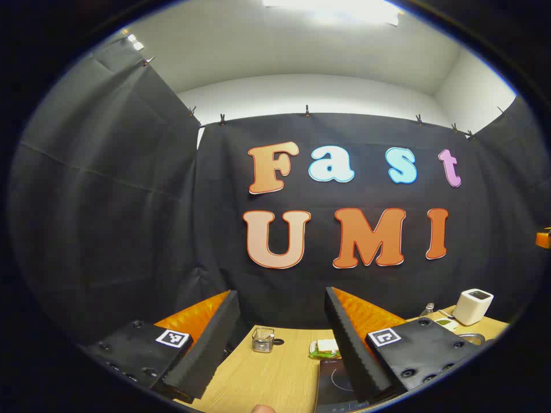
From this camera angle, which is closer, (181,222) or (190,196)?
(181,222)

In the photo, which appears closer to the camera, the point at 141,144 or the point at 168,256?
the point at 141,144

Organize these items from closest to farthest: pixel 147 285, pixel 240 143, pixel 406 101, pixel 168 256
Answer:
pixel 147 285 < pixel 168 256 < pixel 240 143 < pixel 406 101

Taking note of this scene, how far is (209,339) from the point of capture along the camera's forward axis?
0.246ft

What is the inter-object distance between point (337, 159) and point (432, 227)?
62.5 cm

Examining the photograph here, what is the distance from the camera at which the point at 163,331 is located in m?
0.067

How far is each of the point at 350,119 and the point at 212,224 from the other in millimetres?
973

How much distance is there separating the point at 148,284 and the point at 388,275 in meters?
0.980

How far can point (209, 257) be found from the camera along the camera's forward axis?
0.806 meters

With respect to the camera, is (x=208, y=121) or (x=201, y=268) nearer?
(x=201, y=268)

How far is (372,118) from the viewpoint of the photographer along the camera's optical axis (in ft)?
2.724

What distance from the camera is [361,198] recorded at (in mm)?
749

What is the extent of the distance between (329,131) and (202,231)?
2.816 feet

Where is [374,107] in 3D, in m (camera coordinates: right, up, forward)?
(0.944, 1.089, 1.332)

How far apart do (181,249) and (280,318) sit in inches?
22.96

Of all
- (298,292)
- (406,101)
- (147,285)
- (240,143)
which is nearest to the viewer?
(147,285)

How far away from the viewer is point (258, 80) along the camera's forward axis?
159.3 cm

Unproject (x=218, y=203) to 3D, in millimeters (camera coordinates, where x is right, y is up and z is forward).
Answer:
(-279, 18, 866)

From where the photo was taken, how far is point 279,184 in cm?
83.7

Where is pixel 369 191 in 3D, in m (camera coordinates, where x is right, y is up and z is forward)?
(0.422, 0.080, 0.749)

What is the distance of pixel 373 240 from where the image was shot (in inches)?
27.53

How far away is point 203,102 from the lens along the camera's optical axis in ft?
5.200

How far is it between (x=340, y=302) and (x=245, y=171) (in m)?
0.841
